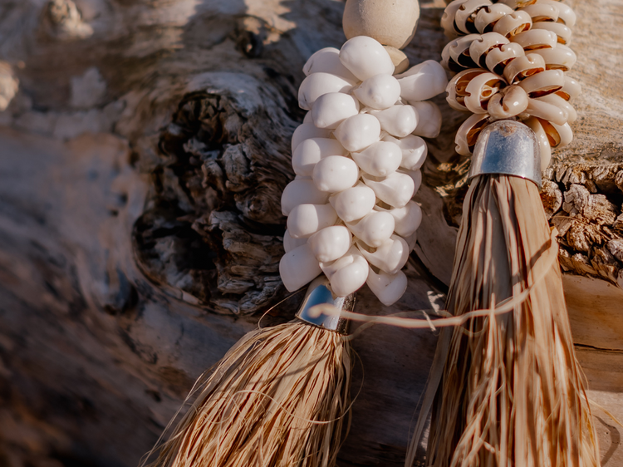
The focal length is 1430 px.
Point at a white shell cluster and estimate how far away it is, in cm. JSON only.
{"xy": [360, 170], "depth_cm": 31.8}
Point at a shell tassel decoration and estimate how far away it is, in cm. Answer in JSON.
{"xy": [246, 444], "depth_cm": 30.9}
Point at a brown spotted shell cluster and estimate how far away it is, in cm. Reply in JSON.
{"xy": [508, 35], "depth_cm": 32.7}
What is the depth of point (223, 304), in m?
0.337
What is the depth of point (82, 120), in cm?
37.1
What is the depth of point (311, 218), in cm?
31.3
